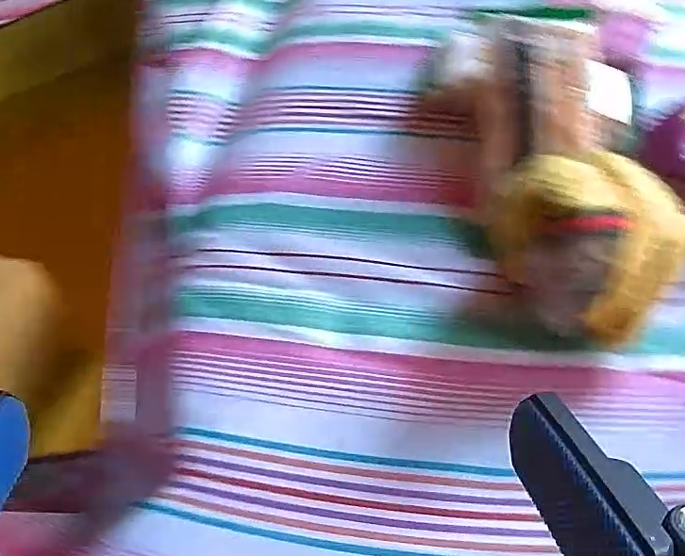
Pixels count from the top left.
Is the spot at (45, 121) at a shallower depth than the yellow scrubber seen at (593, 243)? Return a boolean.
False
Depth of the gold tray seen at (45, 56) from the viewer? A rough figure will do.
31 centimetres.
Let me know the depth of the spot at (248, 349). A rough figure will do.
21 centimetres.
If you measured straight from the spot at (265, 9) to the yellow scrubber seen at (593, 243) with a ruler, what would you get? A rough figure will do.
27 centimetres.
